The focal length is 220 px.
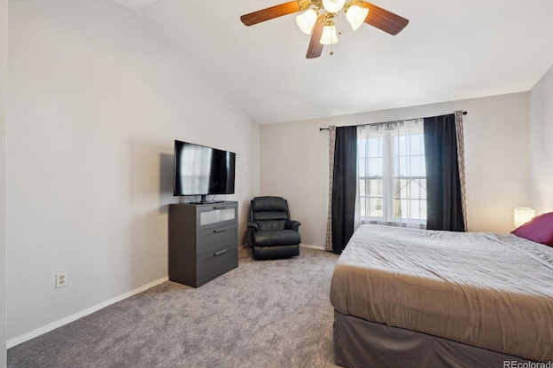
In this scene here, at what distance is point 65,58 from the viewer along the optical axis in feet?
6.23

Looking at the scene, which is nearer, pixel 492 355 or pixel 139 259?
pixel 492 355

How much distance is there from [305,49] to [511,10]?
1.89 meters

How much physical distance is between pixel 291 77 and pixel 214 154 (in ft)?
5.18

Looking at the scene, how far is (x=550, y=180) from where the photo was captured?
8.06 ft

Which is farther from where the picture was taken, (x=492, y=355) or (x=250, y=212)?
(x=250, y=212)

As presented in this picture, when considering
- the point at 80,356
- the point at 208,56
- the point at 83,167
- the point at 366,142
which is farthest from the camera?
the point at 366,142

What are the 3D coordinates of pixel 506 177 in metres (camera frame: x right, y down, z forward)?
(3.26, -0.09, 3.03)

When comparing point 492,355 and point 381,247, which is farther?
point 381,247

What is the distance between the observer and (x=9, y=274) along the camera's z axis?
1.60 meters

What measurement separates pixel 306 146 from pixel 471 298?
348 cm

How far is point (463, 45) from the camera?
231 cm

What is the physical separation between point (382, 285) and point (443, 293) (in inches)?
12.1

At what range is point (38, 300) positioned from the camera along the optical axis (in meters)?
1.75

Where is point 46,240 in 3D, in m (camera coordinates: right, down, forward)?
(-1.92, 0.47, 1.80)

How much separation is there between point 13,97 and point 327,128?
3.89m

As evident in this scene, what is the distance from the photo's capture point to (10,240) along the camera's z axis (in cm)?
161

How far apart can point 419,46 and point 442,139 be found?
154 centimetres

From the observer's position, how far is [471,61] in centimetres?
251

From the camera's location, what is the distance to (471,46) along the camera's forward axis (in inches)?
90.9

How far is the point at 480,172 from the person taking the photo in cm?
316

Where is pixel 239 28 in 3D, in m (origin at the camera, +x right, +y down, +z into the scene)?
(-0.42, -1.77, 2.45)

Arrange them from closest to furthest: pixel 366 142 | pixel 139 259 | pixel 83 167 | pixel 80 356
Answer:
pixel 80 356 → pixel 83 167 → pixel 139 259 → pixel 366 142
